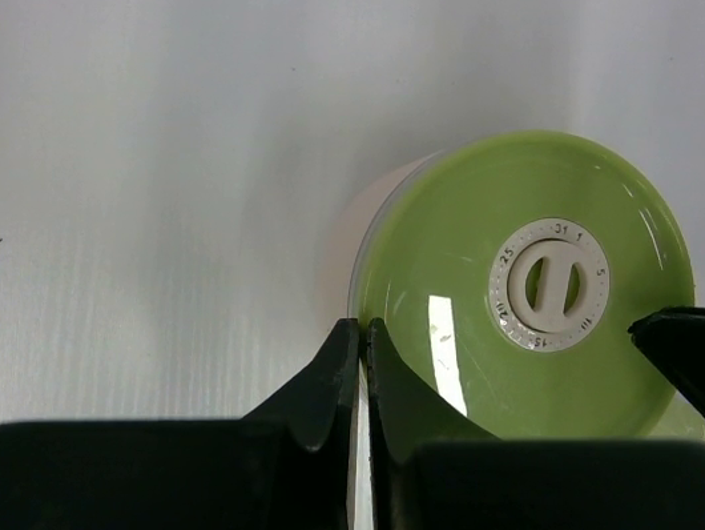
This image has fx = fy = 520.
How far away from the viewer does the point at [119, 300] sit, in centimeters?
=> It's 19.3 cm away.
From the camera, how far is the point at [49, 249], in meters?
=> Estimated at 0.186 m.
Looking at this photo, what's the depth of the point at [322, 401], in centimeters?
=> It's 8.8 cm away.
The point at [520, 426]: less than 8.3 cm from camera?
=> No
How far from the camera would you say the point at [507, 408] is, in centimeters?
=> 16.2 cm.
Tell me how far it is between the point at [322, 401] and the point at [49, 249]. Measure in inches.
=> It comes to 5.7 in.
